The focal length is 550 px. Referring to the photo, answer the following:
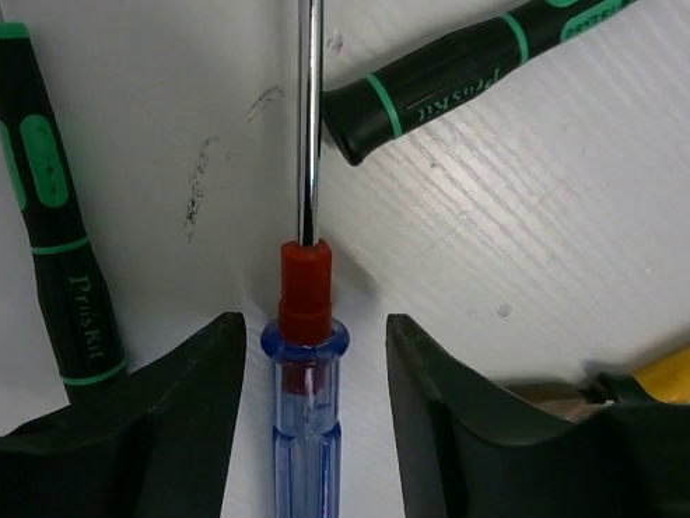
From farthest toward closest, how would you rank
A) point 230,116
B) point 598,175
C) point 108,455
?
point 598,175, point 230,116, point 108,455

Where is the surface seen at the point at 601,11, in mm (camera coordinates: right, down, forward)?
(59, -57, 127)

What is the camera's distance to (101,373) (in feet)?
0.447

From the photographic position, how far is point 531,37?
0.416 ft

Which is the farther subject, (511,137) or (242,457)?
(242,457)

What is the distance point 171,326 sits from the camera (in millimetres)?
151

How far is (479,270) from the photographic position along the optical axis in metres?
0.161

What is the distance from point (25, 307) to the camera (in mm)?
142

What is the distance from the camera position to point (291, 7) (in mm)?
128

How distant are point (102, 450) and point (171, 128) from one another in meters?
0.091

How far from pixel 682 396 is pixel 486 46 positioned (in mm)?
129

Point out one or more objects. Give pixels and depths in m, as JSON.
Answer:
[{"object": "blue-handled screwdriver", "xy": [305, 454], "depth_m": 0.152}]

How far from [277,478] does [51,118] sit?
0.114 metres

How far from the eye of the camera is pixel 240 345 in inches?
5.66

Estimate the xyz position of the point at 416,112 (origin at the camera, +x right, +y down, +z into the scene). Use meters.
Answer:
(0.016, -0.034, 0.126)

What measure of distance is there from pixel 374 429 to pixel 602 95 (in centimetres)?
11.9

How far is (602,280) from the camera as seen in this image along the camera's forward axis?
0.169 meters

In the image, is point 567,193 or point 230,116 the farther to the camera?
point 567,193
